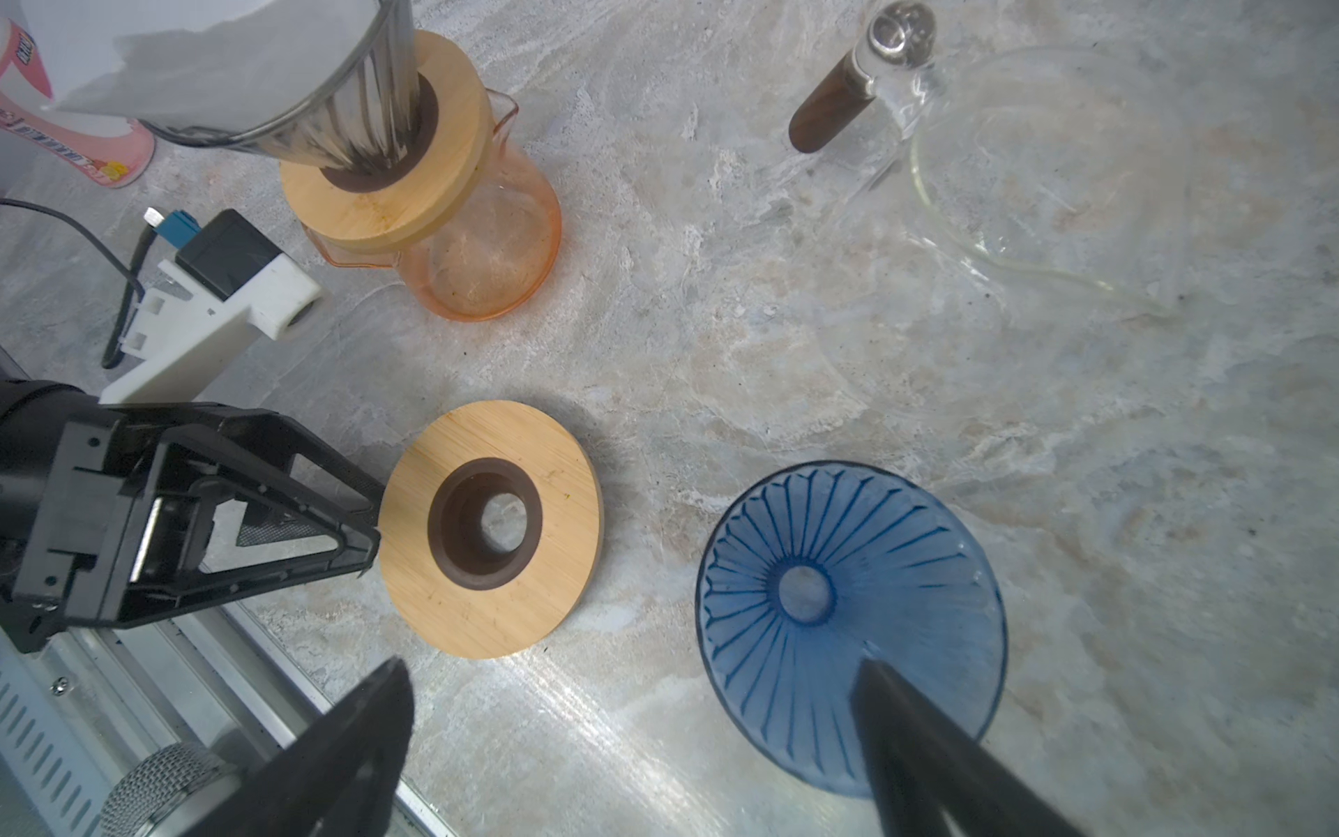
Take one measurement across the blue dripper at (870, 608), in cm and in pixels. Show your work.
True size ≈ 9.7 cm
Endpoints: (716, 693), (981, 548)
Size in the image = √((981 − 716)² + (693 − 548)²) = 302 px
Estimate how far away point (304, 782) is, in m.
0.072
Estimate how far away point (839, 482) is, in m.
0.168
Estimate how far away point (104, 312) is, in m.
0.351
